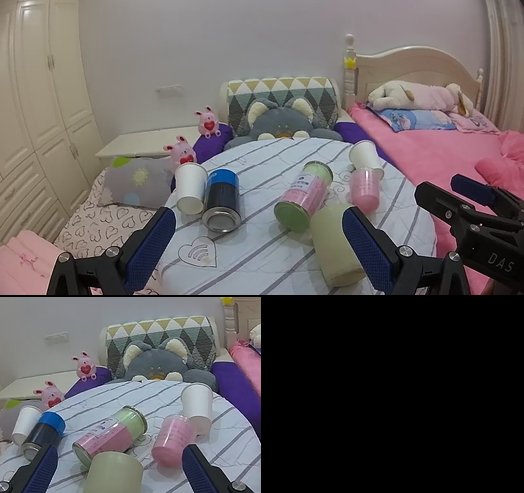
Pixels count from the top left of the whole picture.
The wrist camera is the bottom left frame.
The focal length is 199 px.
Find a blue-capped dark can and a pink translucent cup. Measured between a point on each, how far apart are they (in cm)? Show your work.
Blue-capped dark can: pixel (43, 434), depth ≈ 37.4 cm
Pink translucent cup: pixel (172, 441), depth ≈ 28.9 cm
Gap in the image plane ≈ 23.3 cm
Depth gap = 37.4 - 28.9 = 8.5 cm
Straight-line distance = √(gap in the image plane² + depth gap²) = √(23.3² + 8.5²) = 24.8 cm
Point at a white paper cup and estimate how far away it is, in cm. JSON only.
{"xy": [197, 407], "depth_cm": 34.8}
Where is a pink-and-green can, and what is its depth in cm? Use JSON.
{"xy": [109, 436], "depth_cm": 32.8}
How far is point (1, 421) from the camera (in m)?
1.26
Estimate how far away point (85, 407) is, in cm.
54.8
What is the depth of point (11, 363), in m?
1.80
